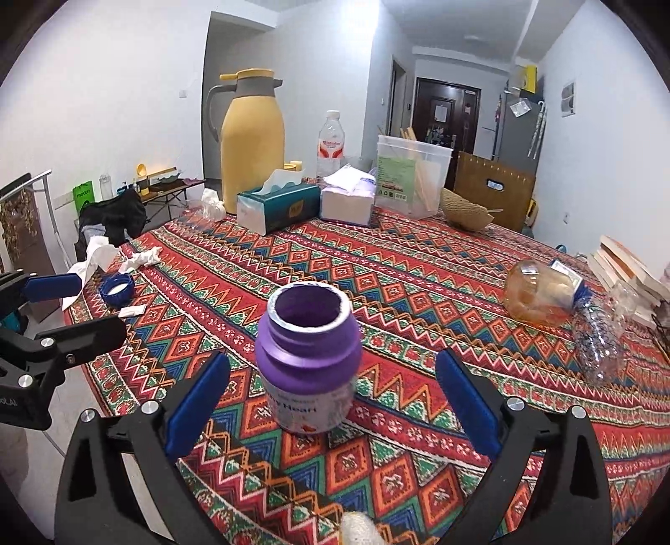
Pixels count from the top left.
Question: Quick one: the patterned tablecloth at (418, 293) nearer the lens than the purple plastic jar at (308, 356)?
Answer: no

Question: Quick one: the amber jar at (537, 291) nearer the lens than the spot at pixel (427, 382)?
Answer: no

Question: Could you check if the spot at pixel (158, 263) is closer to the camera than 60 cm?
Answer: yes

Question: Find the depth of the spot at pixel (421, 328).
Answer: It's roughly 25.7 cm from the lens.

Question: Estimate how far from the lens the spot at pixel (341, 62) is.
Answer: Looks like 206.5 cm.

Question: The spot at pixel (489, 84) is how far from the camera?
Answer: 283.4 cm, roughly.

